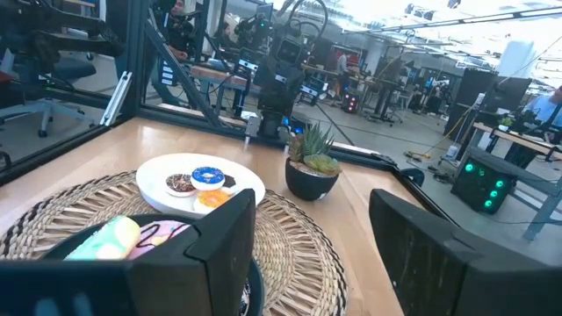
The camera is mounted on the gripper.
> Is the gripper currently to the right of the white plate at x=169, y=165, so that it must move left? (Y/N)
Y.
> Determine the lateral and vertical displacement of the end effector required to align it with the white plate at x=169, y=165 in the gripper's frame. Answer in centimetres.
left 20.3; down 12.7
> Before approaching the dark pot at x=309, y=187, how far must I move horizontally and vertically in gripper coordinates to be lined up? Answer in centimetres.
right 3.7; down 17.5
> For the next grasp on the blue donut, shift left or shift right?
left
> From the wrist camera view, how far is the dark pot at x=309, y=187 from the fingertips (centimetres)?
40.6
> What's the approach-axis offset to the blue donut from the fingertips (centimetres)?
29.3
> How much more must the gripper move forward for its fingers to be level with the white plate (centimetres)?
34.9
